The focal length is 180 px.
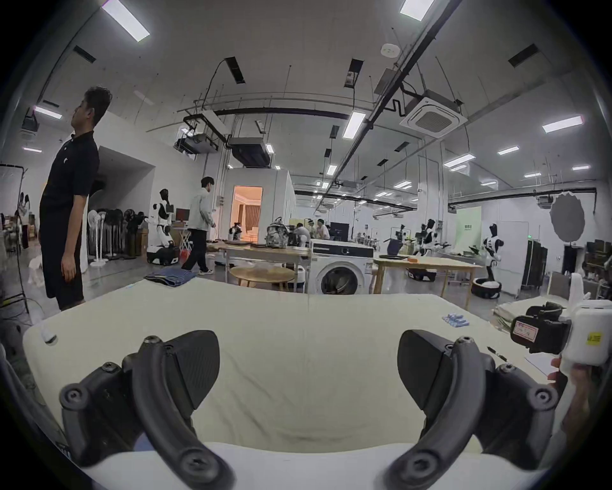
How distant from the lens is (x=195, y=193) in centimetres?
554.9

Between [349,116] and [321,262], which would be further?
[349,116]

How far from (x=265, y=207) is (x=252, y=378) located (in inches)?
256.41

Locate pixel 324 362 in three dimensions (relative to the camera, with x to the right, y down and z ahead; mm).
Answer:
(56, 362, 487)

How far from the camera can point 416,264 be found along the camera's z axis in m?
1.658

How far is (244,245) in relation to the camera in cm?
182.1

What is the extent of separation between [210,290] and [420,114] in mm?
4007

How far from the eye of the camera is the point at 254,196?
668.7 cm

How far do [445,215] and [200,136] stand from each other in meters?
9.093

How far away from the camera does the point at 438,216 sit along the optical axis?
5802 millimetres

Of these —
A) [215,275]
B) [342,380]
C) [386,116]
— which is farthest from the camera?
[386,116]

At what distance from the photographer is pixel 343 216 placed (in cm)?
839.4

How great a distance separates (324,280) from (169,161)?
5618 mm

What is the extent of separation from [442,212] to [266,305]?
7.583 metres

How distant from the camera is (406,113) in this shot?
2.576 meters

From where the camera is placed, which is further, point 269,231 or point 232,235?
point 232,235

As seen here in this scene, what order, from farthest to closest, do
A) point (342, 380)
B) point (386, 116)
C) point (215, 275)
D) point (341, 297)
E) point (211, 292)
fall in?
point (386, 116) → point (215, 275) → point (341, 297) → point (211, 292) → point (342, 380)

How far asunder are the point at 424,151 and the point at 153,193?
9.619 metres

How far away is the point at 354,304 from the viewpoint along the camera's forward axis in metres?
0.985

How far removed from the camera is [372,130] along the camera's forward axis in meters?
6.223

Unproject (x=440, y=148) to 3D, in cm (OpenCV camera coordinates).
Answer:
(566.0, -409.9, 554.6)

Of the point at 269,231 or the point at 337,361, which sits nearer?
the point at 337,361

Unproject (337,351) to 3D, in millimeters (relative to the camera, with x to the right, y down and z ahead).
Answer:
(105, 361, 548)
